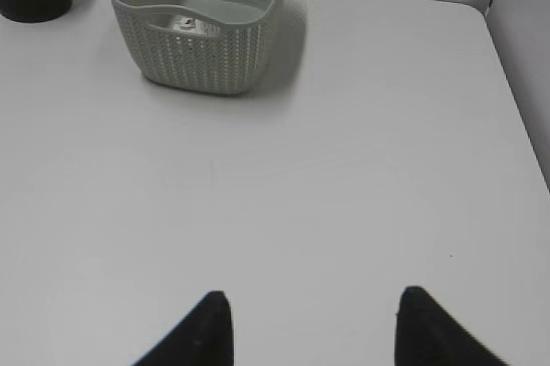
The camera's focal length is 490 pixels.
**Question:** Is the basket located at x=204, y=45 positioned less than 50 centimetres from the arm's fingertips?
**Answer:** yes

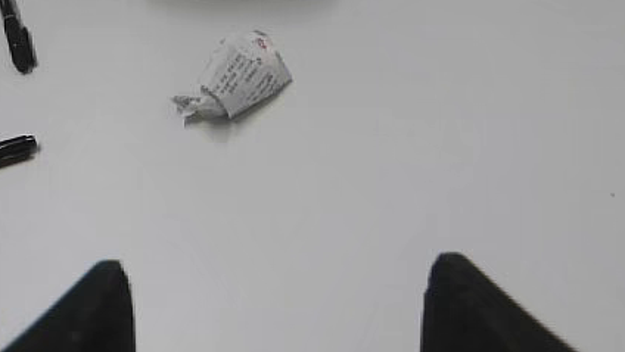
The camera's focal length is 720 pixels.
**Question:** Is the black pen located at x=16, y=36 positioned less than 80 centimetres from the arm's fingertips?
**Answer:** yes

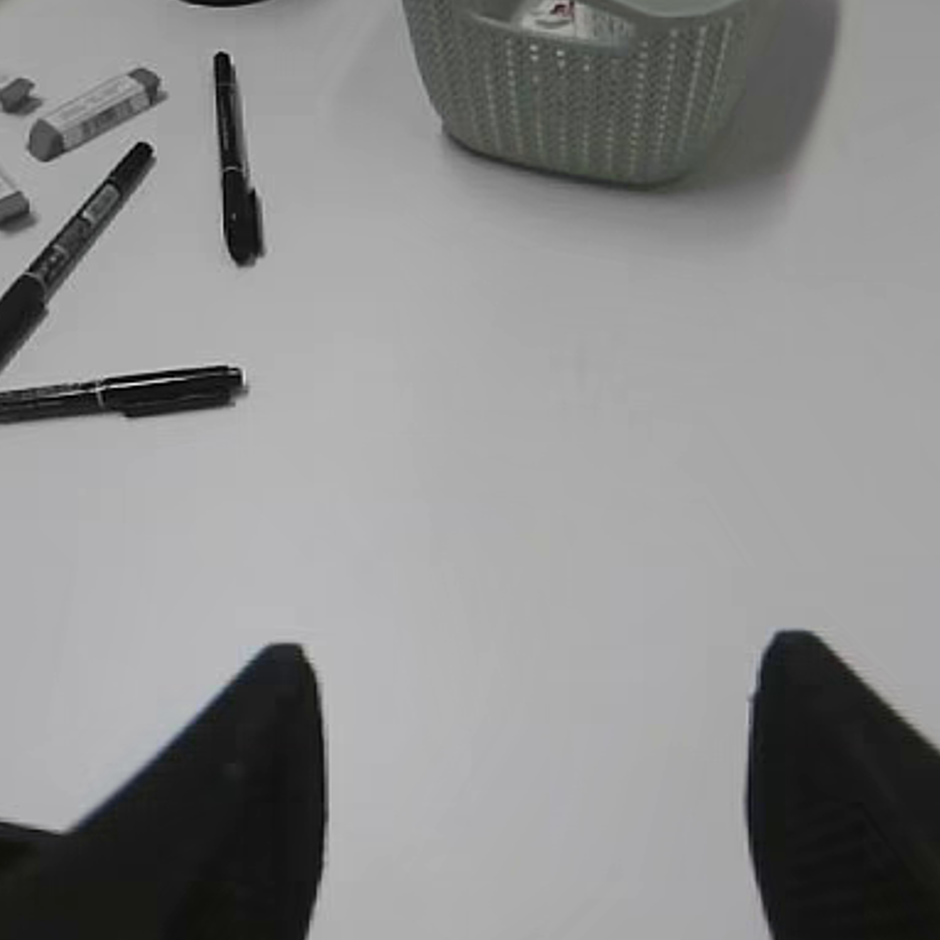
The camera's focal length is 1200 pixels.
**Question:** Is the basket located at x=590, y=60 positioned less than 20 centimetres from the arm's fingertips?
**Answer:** no

